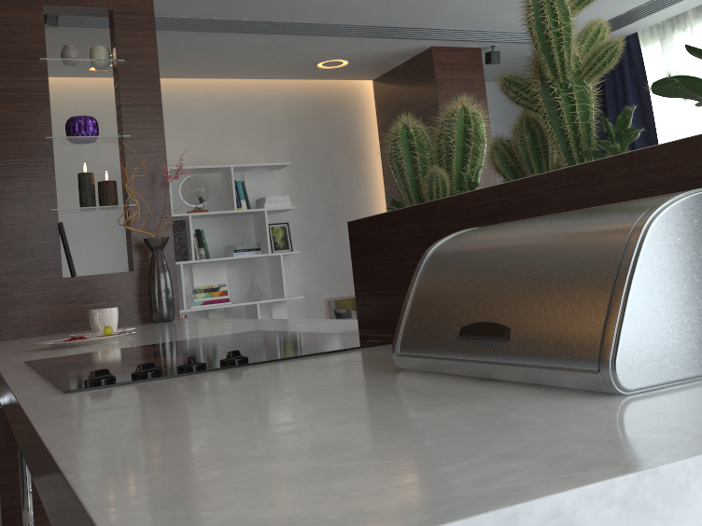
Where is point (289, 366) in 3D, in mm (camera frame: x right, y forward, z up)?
(-78, 1069, -131)

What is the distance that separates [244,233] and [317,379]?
19.4ft

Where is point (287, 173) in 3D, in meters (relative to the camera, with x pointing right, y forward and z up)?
(-0.54, 6.92, 0.75)

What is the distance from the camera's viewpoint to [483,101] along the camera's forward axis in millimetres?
6397

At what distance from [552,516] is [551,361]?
11.3 inches

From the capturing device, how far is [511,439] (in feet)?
1.63

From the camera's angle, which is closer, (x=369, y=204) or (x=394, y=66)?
(x=394, y=66)

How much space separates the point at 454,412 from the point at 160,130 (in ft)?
10.2

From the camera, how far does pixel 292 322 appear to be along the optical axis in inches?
86.7

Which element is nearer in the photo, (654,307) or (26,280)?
(654,307)

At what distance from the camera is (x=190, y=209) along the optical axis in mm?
6568

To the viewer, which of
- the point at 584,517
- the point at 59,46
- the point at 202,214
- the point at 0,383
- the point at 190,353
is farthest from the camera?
the point at 202,214

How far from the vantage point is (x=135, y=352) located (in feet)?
5.34

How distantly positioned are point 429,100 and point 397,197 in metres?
0.97

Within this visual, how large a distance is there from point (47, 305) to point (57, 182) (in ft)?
10.2

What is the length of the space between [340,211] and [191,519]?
673 cm

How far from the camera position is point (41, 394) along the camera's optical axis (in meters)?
1.05

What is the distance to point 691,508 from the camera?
1.34 ft

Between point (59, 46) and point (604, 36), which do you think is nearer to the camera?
point (604, 36)

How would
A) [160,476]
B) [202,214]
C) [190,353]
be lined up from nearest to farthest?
1. [160,476]
2. [190,353]
3. [202,214]

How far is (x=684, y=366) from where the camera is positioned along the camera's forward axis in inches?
24.2

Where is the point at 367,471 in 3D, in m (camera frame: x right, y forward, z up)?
(0.01, 0.46, -0.11)

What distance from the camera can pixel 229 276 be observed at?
6670 mm
